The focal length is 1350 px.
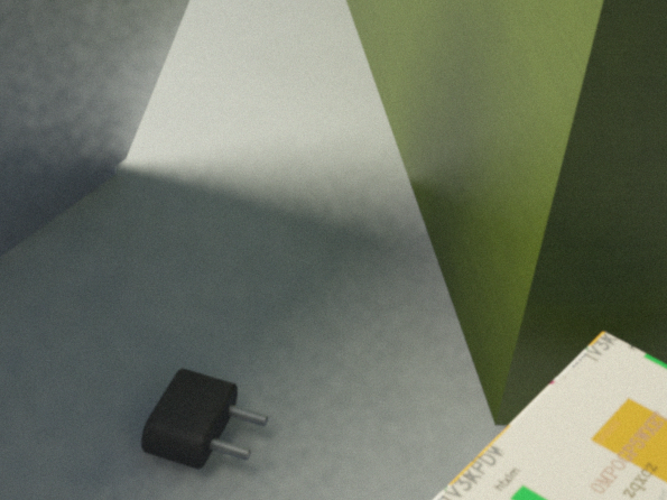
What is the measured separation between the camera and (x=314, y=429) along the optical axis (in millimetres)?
521

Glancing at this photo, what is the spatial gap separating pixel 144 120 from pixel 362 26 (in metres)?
0.154

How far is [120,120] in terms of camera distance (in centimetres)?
59.9

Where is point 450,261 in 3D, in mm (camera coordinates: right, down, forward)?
(51, 5, 595)

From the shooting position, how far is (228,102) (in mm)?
706

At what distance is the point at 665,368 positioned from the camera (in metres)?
0.291

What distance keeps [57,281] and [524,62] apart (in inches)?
8.61

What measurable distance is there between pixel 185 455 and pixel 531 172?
0.162 m

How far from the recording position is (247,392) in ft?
1.749

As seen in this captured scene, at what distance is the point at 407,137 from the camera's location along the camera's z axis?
66.9 centimetres

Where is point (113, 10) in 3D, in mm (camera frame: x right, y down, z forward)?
(-83, -91, 512)

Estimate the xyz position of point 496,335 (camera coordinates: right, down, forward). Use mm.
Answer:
(64, 34, 532)

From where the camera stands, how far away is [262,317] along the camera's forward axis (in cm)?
57.1

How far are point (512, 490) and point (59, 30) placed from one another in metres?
0.290

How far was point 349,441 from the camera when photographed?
0.518m

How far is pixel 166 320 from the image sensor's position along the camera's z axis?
1.846 ft
